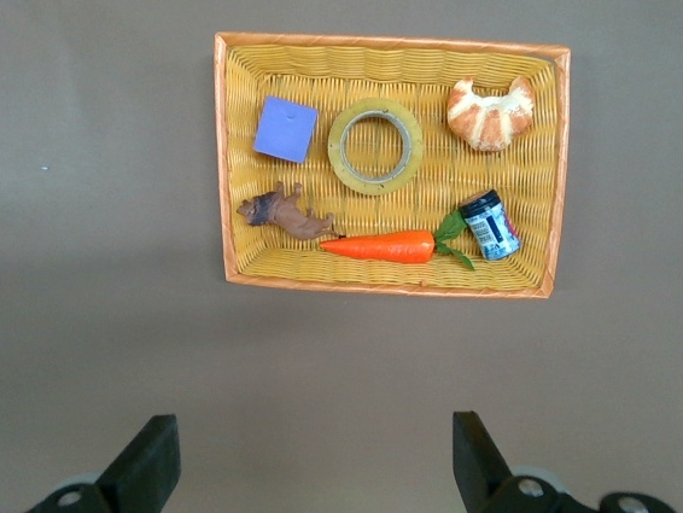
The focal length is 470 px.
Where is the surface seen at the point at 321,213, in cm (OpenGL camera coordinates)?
(-2.5, 5.6, -60.5)

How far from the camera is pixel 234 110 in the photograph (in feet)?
1.761

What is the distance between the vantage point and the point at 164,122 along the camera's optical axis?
594mm

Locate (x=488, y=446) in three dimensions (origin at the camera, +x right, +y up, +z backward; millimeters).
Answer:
(39, -51, -125)

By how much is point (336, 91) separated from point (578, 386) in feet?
1.671

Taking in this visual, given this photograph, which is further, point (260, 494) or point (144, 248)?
point (260, 494)

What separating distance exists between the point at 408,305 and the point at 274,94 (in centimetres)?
31.8

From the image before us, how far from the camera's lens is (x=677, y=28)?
54.9 centimetres

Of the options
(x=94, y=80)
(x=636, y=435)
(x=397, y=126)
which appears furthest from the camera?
(x=636, y=435)

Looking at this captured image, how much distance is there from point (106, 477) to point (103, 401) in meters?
0.627

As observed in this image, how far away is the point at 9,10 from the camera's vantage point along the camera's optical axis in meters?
0.577

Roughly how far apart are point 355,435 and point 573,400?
305 millimetres

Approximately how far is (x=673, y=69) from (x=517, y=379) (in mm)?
437

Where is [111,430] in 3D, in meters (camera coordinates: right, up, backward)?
(-0.326, -0.247, -0.665)

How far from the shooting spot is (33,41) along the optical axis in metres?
0.582

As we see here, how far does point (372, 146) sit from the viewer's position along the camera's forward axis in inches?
23.09

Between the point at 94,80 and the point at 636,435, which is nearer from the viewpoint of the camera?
the point at 94,80

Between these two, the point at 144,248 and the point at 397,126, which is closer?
the point at 397,126

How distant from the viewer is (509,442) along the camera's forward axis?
2.125 ft

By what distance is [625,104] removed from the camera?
0.567 metres

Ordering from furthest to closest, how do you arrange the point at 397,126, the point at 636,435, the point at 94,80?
the point at 636,435
the point at 94,80
the point at 397,126

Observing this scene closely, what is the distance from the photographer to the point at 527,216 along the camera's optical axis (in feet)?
1.894

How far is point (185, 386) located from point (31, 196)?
12.83 inches
